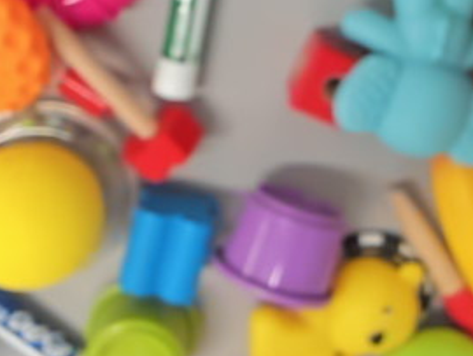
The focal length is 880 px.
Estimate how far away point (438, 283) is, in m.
0.423
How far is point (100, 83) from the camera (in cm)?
38.1
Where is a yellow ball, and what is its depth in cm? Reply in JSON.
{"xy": [27, 211], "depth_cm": 36.3}
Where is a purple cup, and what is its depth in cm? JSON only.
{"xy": [284, 242], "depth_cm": 38.6}
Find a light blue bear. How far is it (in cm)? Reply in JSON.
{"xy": [424, 60], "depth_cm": 36.9}
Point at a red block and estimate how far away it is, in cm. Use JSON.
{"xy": [319, 76], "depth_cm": 37.9}
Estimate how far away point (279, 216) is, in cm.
38.5
